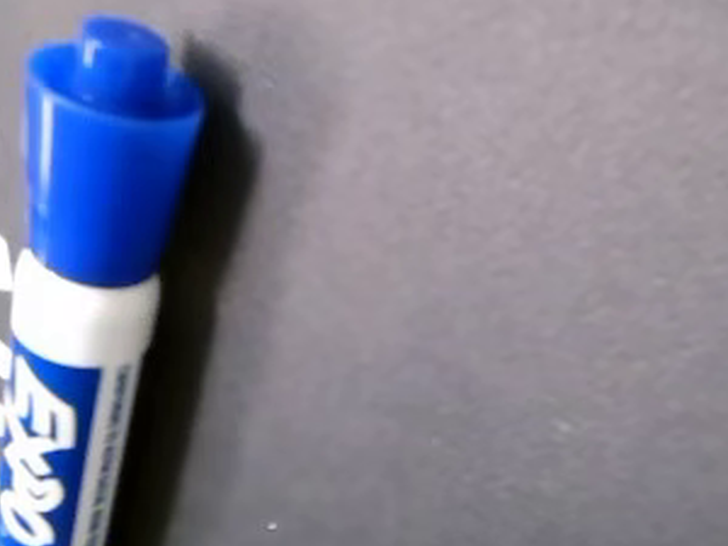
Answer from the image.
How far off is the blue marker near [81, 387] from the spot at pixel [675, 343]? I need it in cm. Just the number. 7.5
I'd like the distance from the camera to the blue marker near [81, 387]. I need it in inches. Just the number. 4.4
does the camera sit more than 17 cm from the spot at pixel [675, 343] No
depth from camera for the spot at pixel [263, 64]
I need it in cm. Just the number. 9.7
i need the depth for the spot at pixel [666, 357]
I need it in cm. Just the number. 7.6
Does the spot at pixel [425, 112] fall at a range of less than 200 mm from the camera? Yes
